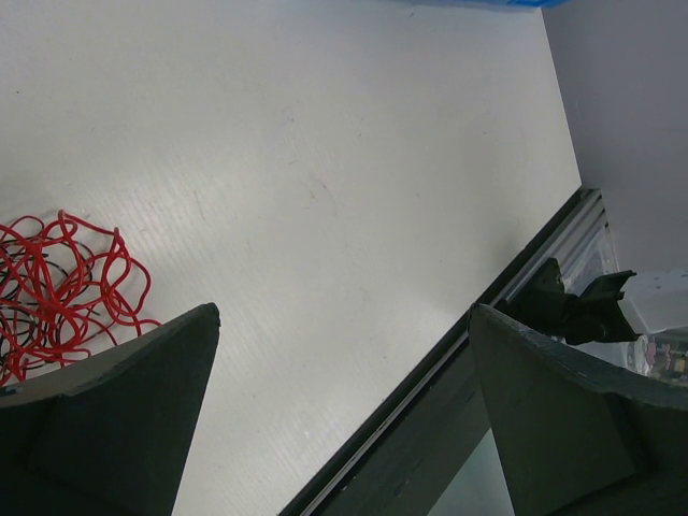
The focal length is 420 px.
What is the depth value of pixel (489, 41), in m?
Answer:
about 0.55 m
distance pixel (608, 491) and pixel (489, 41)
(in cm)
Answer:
about 60 cm
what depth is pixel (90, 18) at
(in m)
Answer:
about 0.28 m
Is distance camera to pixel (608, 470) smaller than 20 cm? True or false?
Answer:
true
